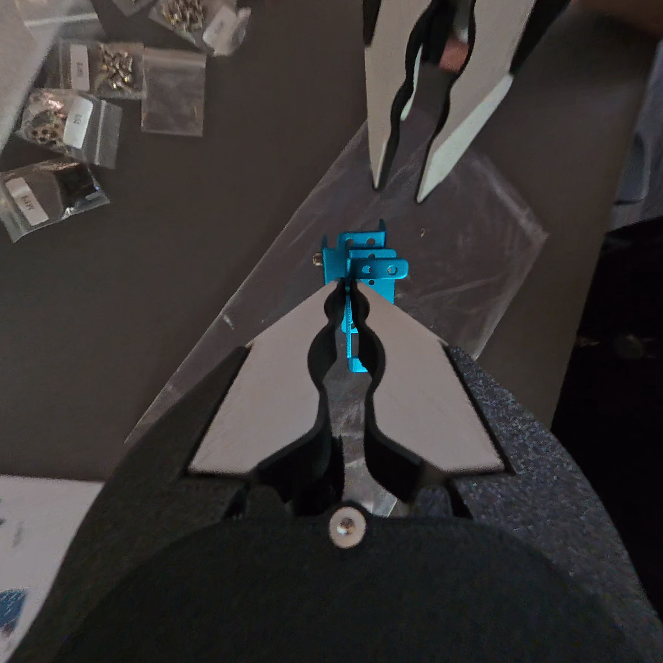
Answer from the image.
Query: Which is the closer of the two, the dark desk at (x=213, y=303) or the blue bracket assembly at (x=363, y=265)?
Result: The blue bracket assembly is closer to the camera.
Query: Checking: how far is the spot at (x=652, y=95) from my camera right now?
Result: Around 110.5cm.
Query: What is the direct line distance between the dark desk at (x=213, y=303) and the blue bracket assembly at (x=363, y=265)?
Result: Approximately 12.4cm.
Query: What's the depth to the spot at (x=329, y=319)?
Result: 10.9cm.
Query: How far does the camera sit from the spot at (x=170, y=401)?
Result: I'd say 22.6cm.
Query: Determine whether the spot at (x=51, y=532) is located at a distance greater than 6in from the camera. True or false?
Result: true
